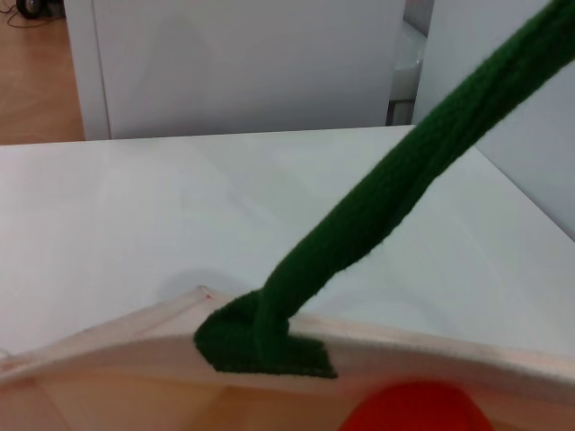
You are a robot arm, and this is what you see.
Query: For this image, determine the depth of the surface at (55, 208).
Result: I'd say 50.8 centimetres.
Query: Give me the range from the camera to the surface at (5, 63).
Result: It's roughly 223.7 centimetres from the lens.
Query: What is the distance between the camera and the surface at (552, 175)?
Result: I'd say 51.0 centimetres.
Query: Is the surface at (490, 139) nearer to the camera than the surface at (549, 325), or the other way round?
Result: The surface at (549, 325), it seems.
